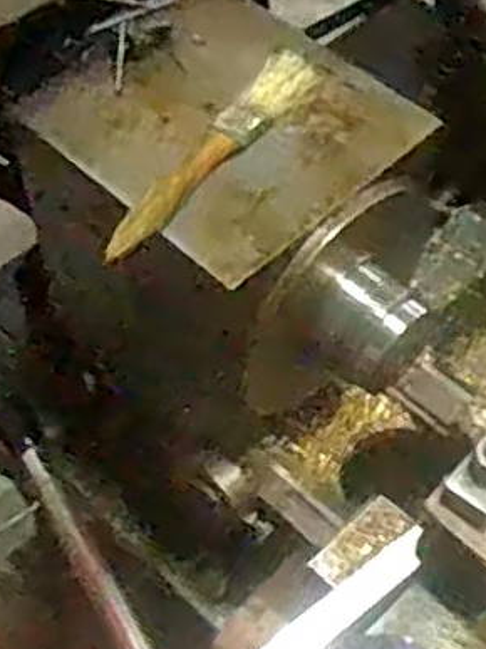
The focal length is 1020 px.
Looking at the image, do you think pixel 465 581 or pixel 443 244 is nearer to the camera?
pixel 465 581

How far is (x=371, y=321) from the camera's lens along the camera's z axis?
0.54m

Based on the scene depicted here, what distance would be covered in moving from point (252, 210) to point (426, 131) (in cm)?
10.4

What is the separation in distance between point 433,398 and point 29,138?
0.33 meters

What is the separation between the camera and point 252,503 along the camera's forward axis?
619mm

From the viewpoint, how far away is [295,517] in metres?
0.62

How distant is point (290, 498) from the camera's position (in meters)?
0.62

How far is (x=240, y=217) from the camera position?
519 mm

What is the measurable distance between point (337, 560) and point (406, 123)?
240mm

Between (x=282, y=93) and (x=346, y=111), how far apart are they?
37 millimetres

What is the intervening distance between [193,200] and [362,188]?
8.4 centimetres

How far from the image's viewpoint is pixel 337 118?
1.820 feet

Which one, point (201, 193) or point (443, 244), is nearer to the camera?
point (201, 193)

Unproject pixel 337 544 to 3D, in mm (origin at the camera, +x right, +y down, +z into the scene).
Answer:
(53, 124, 573)

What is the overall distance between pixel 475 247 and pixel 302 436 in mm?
218

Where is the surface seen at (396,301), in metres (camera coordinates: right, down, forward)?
(0.080, -0.012, 0.543)

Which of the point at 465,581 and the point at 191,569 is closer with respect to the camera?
the point at 465,581

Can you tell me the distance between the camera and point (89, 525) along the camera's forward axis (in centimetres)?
75.7

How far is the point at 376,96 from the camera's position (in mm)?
559

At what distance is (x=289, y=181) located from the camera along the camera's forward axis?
52.1 cm

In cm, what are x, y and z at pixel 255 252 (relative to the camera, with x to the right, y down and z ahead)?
(0.6, -3.4, 49.2)
